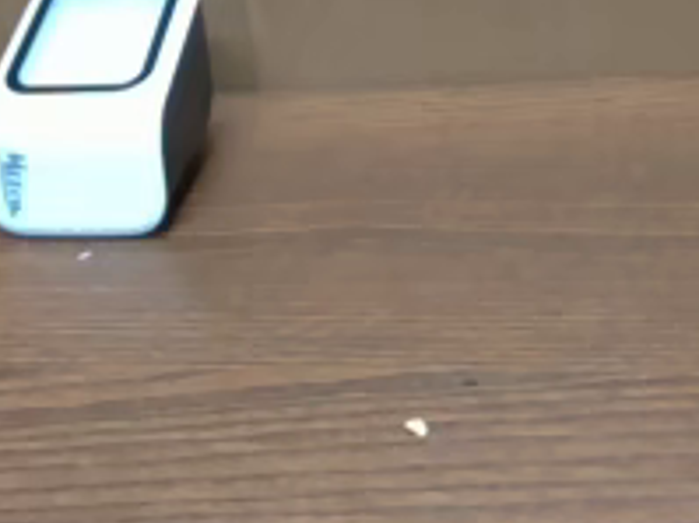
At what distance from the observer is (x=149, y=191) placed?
508 millimetres

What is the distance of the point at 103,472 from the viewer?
0.393 m

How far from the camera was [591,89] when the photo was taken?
60.8cm

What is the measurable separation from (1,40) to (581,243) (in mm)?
376

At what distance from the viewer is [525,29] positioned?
0.611 metres

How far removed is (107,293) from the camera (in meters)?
0.488

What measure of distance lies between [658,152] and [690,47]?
9.4 centimetres

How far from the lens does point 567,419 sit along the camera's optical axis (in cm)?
39.0

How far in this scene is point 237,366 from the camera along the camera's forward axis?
1.426 ft

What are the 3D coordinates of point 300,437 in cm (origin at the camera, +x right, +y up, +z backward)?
(-1.6, -5.8, -39.6)

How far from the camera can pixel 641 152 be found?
541 mm

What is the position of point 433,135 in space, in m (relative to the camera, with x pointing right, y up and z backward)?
(0.044, 0.066, -0.583)

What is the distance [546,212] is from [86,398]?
0.213 meters

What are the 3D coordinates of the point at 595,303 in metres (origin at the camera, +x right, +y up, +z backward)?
(0.095, -0.015, -0.443)

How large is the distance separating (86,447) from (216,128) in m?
0.252

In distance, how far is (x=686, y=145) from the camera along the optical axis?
1.782ft

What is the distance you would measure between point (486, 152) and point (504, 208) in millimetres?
57
